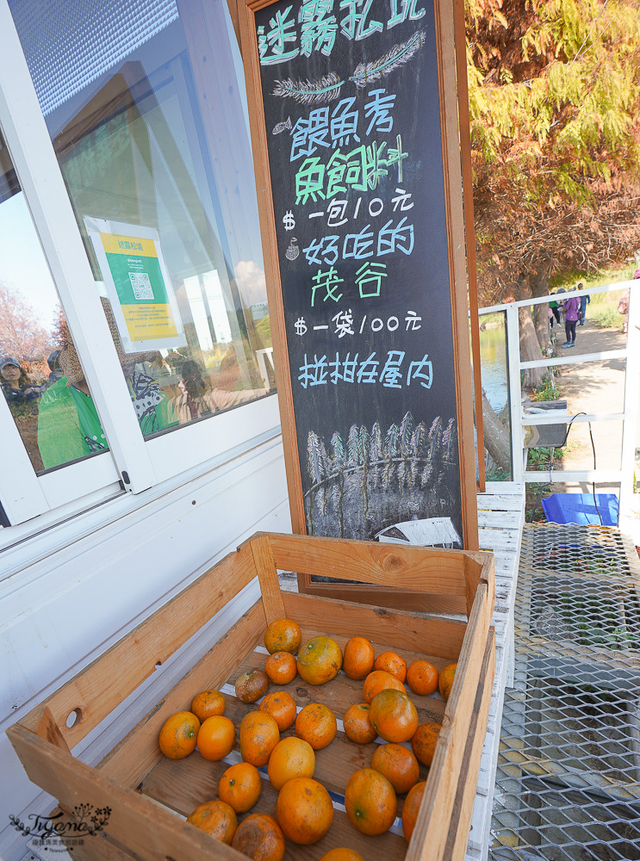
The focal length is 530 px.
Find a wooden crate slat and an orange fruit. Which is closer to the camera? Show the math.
Wooden crate slat: pixel (143, 650), depth ≈ 71.9 cm
Orange fruit: pixel (304, 810), depth ≈ 58.8 cm
Compare the depths: 58.8 < 71.9
Closer: orange fruit
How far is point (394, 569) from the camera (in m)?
0.83
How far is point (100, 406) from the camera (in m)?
0.94
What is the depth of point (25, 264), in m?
0.86
